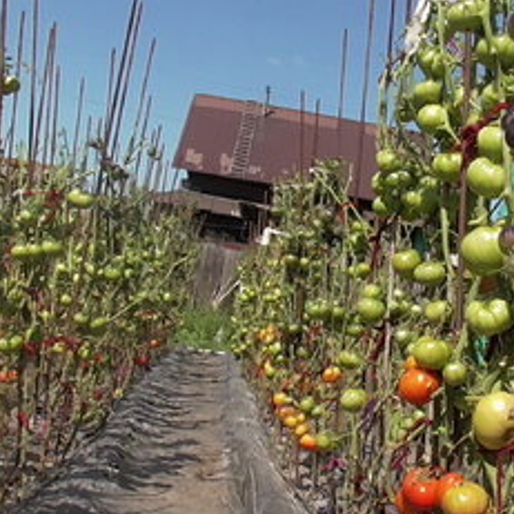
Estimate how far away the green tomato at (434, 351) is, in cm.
191.7
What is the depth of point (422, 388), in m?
1.935
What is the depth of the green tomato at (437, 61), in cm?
223.6
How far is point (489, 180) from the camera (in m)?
1.747
